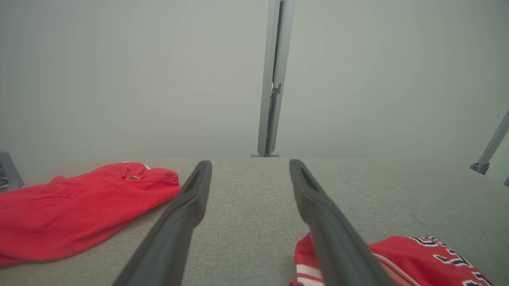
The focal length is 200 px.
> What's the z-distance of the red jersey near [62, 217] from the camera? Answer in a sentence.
Measured from the camera, the red jersey near [62, 217] is 21.4 cm away.
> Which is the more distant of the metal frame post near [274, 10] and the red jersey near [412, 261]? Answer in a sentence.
Measured from the camera, the farther of the metal frame post near [274, 10] and the red jersey near [412, 261] is the metal frame post.
